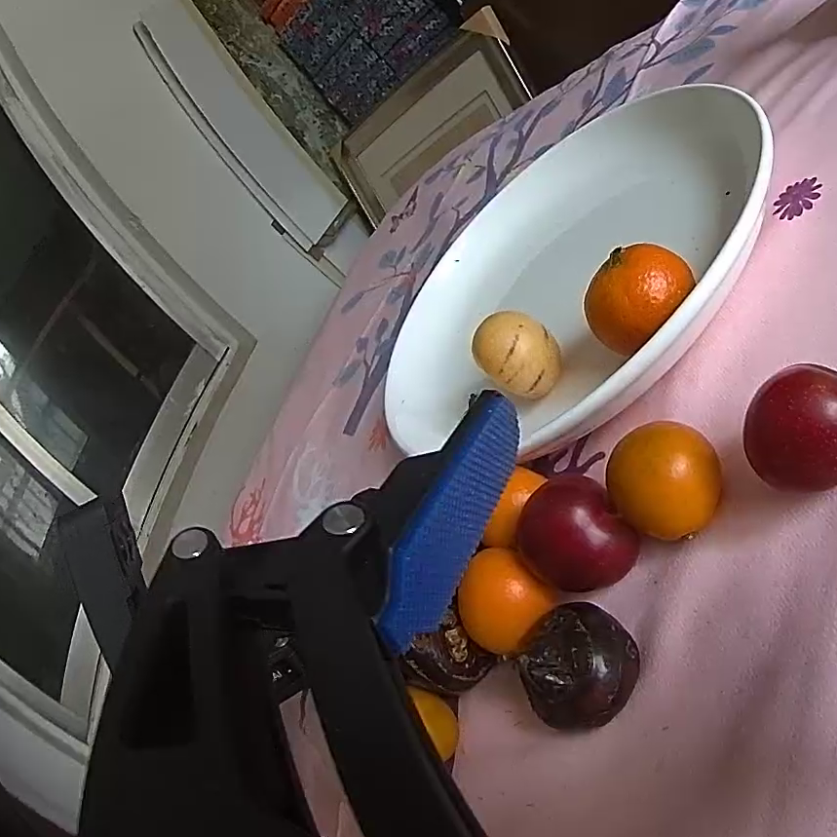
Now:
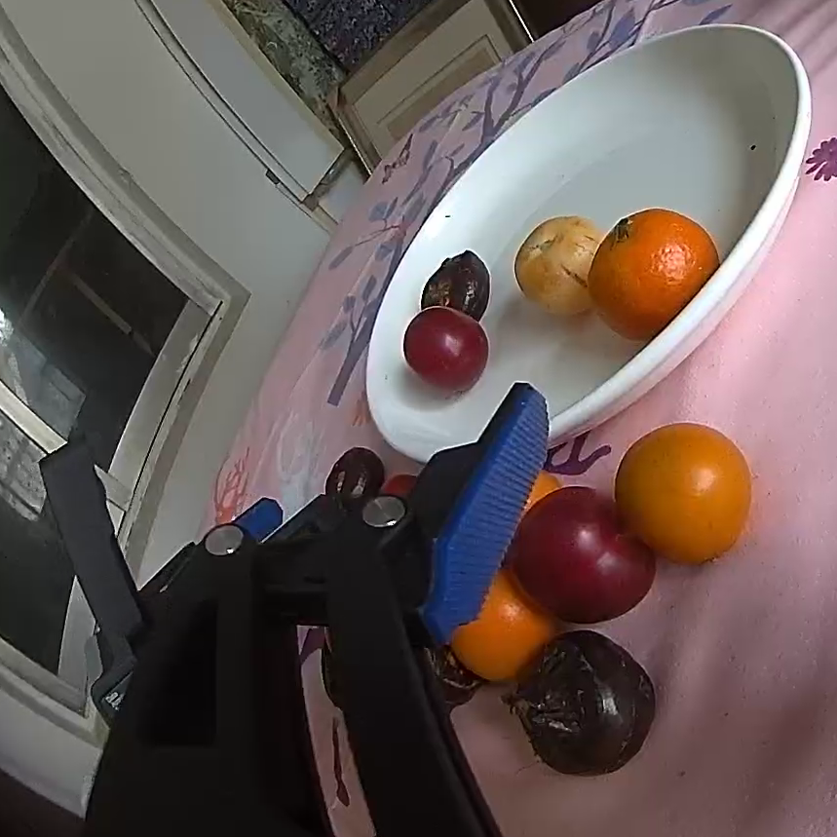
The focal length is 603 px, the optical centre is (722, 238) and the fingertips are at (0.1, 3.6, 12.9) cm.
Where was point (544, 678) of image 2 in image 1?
[544, 638]
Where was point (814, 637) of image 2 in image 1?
[777, 599]
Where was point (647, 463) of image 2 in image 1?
[631, 454]
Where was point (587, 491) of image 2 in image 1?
[583, 478]
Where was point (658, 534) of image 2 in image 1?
[641, 515]
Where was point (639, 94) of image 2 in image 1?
[628, 149]
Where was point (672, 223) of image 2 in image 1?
[656, 254]
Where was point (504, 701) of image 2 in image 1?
[508, 660]
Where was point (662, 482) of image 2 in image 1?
[643, 469]
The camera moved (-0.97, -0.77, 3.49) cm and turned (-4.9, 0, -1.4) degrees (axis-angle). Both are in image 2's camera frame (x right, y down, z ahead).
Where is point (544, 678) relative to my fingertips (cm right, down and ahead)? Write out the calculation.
Same point in image 1: (544, 638)
Lens distortion: too large to triangulate
Depth by eye ~ 12.2 cm
Right of the camera ~ -4.7 cm
Down from the camera ~ 11.6 cm
From the fingertips = (right, down, depth) - fingertips = (-4.7, 11.6, 12.2) - (0.1, 3.6, 12.9) = (-4.8, 8.0, -0.7) cm
If I closed now, would that point be between the fingertips? no
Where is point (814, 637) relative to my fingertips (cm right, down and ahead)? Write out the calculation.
Same point in image 1: (777, 599)
Lens distortion: too large to triangulate
Depth by eye ~ 12.4 cm
Right of the camera ~ 2.3 cm
Down from the camera ~ 9.9 cm
From the fingertips = (right, down, depth) - fingertips = (2.3, 9.9, 12.4) - (0.1, 3.6, 12.9) = (2.2, 6.3, -0.5) cm
If I closed now, would that point be between the fingertips? no
